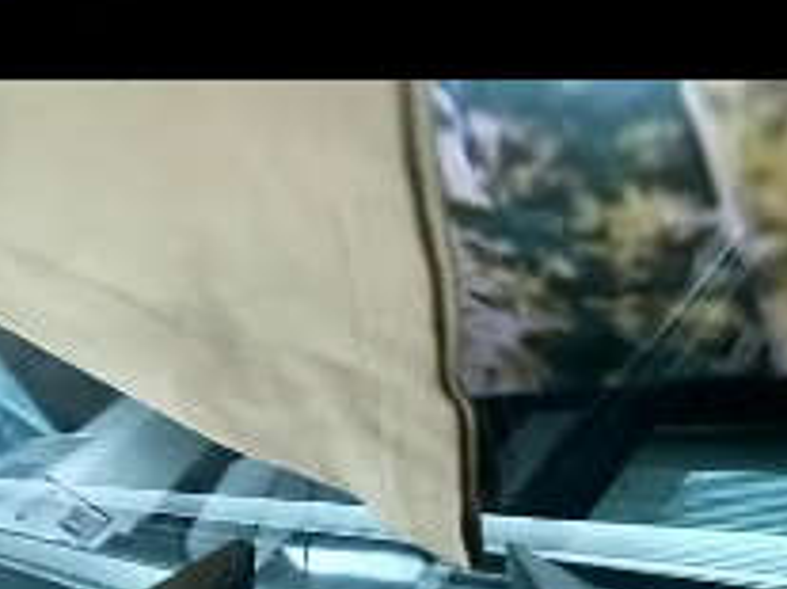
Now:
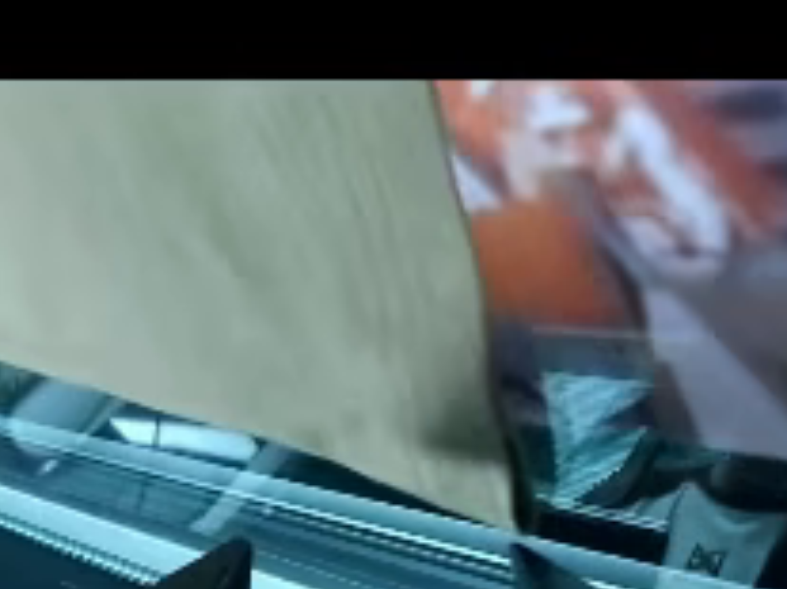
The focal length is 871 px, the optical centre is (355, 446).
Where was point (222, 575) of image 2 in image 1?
on the gripper
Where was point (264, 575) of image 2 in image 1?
out of view
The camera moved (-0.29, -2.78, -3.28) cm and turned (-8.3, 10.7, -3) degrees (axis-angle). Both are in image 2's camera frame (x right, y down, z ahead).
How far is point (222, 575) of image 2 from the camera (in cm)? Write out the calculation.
In image 1: it moves with the camera, so can't triangulate
Estimated depth: about 14.6 cm
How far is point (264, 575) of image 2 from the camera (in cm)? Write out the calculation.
In image 1: out of view, so can't triangulate
Estimated depth: about 29.1 cm
